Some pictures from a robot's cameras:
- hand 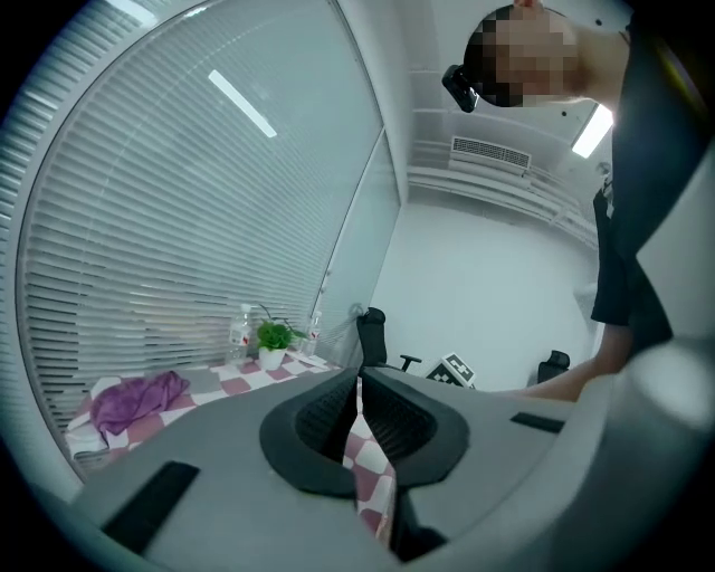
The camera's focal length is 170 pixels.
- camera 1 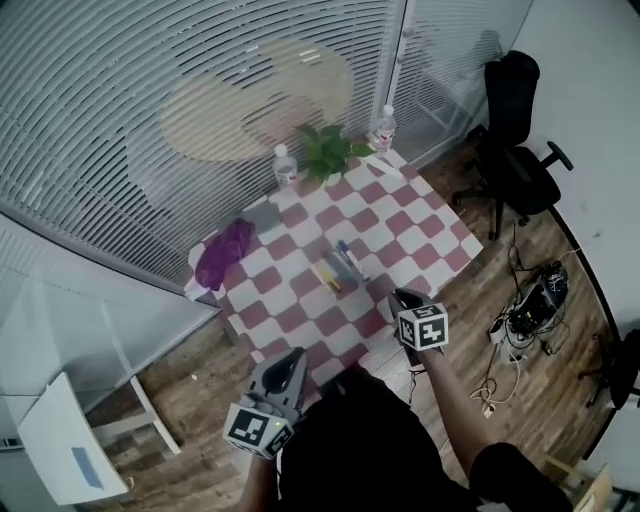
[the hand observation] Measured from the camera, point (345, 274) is 1.25 m away.
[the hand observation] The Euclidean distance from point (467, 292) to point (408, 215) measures 1.29 m.
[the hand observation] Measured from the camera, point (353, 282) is 1.44 m away.
